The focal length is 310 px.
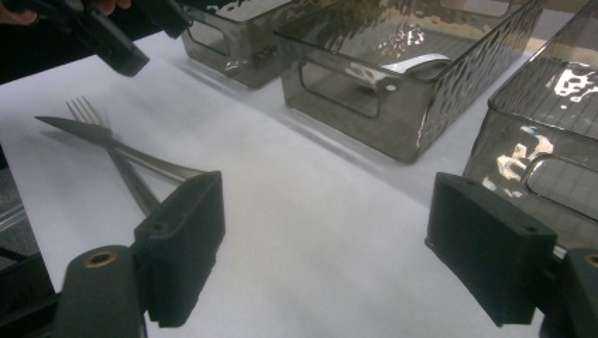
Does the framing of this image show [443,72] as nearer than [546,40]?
Yes

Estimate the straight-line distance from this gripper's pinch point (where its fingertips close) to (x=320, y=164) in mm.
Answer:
146

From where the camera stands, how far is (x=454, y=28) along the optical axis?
40.2 centimetres

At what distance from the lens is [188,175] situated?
0.260 metres

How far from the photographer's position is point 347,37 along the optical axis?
0.349 m

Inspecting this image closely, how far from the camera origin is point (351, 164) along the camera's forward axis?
255mm

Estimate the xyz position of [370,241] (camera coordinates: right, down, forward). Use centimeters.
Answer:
(4.7, 4.8, 20.3)

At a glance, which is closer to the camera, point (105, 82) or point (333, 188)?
point (333, 188)

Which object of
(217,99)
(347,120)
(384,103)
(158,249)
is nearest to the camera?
(158,249)

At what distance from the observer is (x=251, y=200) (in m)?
0.236

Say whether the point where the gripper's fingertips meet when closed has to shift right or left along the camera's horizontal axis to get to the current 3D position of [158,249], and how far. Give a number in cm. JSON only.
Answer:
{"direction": "left", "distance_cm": 3.9}

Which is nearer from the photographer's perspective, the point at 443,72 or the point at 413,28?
the point at 443,72

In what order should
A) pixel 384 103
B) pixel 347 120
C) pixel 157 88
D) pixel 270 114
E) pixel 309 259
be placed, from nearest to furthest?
pixel 309 259, pixel 384 103, pixel 347 120, pixel 270 114, pixel 157 88

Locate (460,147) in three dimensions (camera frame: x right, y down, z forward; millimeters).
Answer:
(137, -18, 258)

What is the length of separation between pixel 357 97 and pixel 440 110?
10.3 centimetres

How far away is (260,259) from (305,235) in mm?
34

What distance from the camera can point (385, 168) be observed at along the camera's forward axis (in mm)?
248

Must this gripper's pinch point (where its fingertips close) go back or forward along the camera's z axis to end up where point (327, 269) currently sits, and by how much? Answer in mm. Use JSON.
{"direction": "forward", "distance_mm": 79}

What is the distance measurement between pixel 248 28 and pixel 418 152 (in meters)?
0.199

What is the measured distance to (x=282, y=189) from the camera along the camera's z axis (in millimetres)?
241

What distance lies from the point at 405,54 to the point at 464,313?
1.010 ft

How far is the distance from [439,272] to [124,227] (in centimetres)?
21.9

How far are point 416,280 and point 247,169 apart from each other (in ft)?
0.502

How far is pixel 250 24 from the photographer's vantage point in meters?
0.299

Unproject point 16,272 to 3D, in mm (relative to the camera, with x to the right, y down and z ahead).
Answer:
(-322, 118, 348)

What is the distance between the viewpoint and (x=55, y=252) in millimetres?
216

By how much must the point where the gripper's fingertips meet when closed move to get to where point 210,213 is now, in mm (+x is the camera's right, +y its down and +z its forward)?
(-34, 6, -24)
